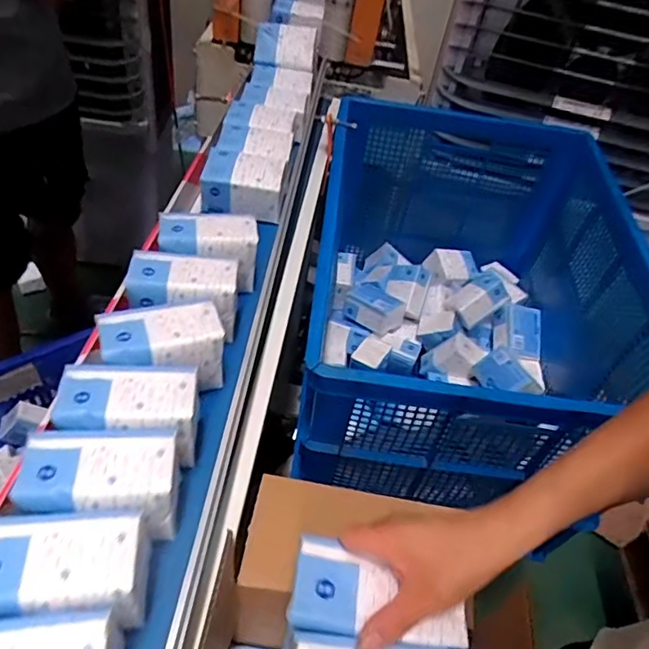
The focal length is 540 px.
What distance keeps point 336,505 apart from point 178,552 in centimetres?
16.6

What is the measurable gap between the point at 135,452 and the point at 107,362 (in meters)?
0.11

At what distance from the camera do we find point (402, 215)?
4.508 feet

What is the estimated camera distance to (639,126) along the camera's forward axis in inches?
43.22

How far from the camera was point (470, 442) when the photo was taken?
80.5 cm

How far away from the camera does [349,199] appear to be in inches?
52.37

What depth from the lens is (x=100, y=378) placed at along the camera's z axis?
1.571 feet

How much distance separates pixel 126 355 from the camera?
507 mm

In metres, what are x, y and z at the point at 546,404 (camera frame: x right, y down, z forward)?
(0.274, 0.099, 0.676)

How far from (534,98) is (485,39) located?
0.16 metres

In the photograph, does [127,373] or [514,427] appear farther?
[514,427]

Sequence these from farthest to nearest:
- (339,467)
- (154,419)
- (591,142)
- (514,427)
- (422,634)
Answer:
(591,142)
(339,467)
(514,427)
(154,419)
(422,634)

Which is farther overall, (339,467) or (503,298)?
(503,298)

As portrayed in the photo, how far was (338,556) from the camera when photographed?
382mm

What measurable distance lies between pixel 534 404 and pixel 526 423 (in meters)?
0.05

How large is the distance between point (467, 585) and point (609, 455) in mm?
136

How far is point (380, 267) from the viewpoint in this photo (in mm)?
1372

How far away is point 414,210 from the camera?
4.483ft

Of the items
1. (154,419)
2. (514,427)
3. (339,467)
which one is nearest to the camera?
(154,419)

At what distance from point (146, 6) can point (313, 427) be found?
1.09 meters

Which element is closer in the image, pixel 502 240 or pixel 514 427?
pixel 514 427

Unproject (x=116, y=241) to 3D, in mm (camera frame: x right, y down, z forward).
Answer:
(-658, -261, 1694)

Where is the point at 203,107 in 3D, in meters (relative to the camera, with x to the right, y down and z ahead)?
(-0.257, -0.458, 1.152)
